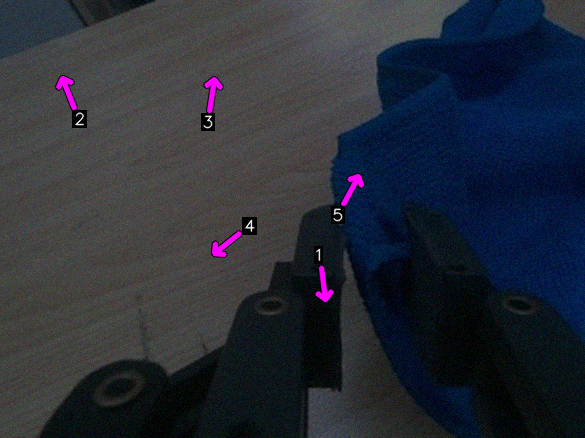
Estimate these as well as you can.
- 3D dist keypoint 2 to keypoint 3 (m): 0.12
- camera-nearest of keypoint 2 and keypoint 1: keypoint 1
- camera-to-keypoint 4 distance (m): 0.18
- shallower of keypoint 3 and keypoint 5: keypoint 5
